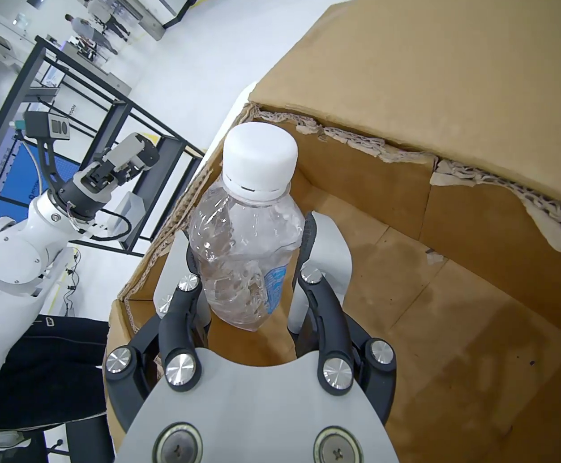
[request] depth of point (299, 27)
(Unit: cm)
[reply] It's 152.4 cm away.
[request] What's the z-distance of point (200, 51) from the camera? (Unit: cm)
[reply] It's 232.3 cm away.
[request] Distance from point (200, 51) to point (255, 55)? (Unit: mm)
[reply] They're about 1127 mm apart.
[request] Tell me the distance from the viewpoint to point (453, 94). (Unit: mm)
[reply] About 101 mm.
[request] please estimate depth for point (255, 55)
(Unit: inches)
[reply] That's 67.4 in.
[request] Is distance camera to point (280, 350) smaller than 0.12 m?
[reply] No.
